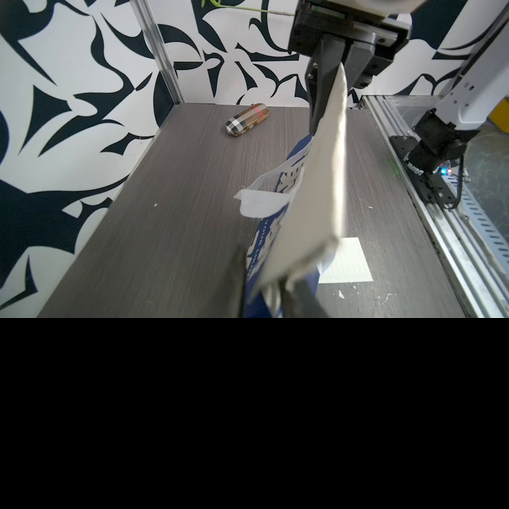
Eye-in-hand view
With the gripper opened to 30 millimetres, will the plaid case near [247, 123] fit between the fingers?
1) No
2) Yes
1)
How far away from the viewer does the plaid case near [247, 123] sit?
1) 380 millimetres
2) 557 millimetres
2)
